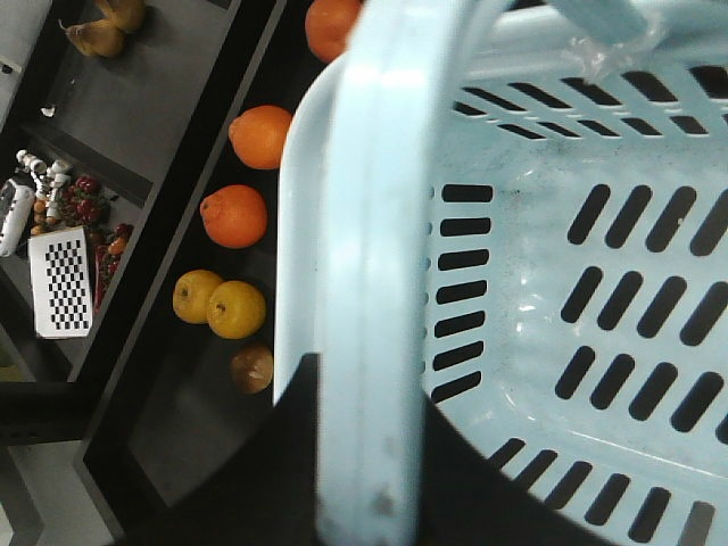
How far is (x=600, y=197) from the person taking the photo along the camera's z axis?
0.280m

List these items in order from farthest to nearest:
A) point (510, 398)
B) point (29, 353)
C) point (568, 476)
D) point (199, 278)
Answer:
1. point (29, 353)
2. point (199, 278)
3. point (510, 398)
4. point (568, 476)

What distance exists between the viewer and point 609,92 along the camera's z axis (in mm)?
195

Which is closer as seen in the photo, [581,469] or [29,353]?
[581,469]

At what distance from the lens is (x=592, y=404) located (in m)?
0.291

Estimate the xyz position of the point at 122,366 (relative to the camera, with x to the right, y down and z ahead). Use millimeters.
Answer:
(-353, 182, 874)

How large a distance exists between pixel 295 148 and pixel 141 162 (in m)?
0.942

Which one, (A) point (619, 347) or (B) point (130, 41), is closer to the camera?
(A) point (619, 347)

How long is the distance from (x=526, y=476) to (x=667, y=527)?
0.062m

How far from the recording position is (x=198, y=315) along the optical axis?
0.809 metres

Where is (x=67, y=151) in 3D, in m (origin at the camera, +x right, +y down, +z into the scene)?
(-0.591, -0.203, 1.183)

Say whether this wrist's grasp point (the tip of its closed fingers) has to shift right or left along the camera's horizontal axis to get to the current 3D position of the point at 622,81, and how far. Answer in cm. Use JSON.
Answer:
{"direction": "right", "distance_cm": 8.8}

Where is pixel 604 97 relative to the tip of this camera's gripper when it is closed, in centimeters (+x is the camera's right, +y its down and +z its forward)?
(8.9, -8.4, 8.0)

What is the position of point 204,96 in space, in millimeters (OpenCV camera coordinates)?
(-231, -240, 888)

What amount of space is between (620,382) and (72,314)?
1.043 m

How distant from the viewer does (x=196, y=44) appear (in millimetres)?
1034

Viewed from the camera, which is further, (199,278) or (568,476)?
(199,278)

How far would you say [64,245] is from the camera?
42.84 inches

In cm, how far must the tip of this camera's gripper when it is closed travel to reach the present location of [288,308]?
10.6

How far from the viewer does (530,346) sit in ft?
1.009

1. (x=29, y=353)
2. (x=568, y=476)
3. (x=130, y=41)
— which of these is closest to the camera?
(x=568, y=476)

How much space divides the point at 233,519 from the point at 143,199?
104.6 centimetres

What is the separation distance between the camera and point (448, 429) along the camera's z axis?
8.6 centimetres

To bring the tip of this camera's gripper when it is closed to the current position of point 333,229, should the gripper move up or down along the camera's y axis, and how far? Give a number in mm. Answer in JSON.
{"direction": "up", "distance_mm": 33}

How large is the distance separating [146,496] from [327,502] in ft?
3.061

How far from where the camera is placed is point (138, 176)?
1.074 meters

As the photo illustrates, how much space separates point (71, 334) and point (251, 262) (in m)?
0.475
